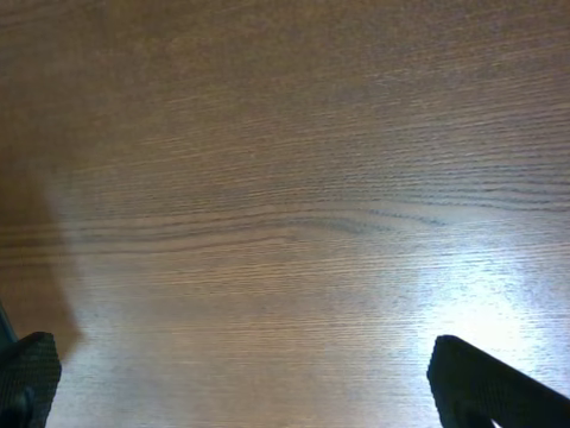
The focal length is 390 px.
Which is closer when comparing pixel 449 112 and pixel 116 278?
pixel 449 112

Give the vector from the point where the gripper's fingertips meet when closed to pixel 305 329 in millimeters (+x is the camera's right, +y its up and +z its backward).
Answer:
(25, -54, -203)

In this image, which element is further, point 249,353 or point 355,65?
point 249,353

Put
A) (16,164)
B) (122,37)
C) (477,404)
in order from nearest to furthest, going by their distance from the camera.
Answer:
1. (477,404)
2. (122,37)
3. (16,164)

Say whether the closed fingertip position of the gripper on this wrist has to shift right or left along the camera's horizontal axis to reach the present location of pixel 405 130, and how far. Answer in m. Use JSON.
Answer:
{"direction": "right", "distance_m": 0.083}

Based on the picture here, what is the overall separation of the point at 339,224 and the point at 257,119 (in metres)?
0.09

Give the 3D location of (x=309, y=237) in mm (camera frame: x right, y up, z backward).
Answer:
(16, -16, -270)

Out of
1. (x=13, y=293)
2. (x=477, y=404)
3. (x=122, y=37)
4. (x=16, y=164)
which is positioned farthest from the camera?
(x=13, y=293)

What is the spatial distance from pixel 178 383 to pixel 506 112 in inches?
12.37

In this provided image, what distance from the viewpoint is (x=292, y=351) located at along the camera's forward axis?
1.002ft

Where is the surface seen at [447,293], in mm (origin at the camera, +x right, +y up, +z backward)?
(111, -55, -279)

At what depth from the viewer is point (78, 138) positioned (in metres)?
0.25

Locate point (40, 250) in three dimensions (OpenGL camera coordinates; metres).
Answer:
(-0.195, -0.029, -0.287)

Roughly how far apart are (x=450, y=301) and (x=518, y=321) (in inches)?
1.89

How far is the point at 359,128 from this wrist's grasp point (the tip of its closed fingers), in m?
0.18

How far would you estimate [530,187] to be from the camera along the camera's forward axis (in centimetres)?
25.0

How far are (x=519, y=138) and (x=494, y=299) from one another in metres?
0.11

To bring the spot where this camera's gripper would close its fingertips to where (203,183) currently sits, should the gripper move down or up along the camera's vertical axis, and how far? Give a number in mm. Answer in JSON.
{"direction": "up", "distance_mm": 55}

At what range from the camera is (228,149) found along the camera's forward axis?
0.25 m

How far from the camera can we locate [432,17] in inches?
8.66

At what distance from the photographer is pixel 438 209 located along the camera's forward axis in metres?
0.26

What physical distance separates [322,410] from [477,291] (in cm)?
15.7

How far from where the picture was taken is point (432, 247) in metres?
0.27

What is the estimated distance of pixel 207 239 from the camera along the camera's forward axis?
0.28 meters

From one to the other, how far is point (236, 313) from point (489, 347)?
185 millimetres

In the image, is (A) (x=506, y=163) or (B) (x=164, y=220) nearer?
(A) (x=506, y=163)

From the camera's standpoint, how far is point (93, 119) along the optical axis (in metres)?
0.25
